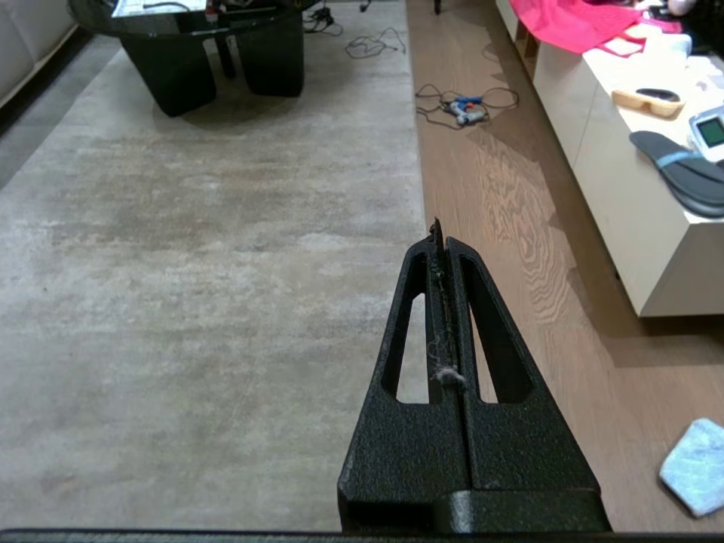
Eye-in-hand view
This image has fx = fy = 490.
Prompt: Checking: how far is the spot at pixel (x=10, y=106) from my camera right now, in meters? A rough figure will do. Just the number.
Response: 2.1

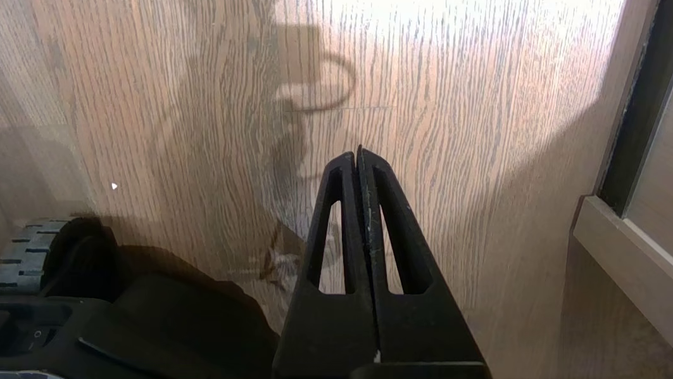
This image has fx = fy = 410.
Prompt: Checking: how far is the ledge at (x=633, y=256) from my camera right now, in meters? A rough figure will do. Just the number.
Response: 0.4

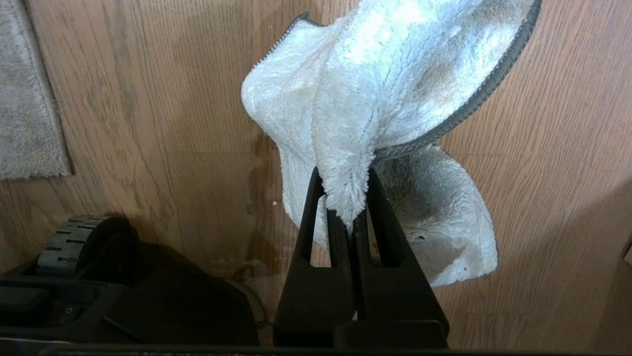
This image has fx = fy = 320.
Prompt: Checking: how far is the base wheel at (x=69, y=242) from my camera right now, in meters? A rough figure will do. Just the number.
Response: 0.4

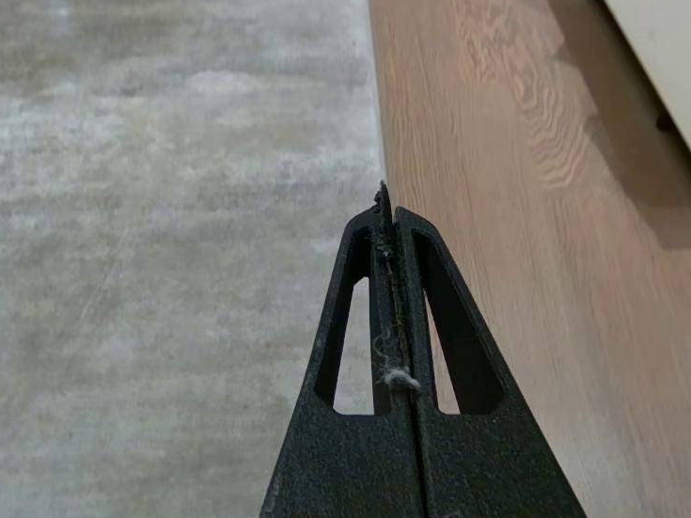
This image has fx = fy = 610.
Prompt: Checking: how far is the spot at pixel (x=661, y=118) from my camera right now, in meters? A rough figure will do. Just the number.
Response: 1.1

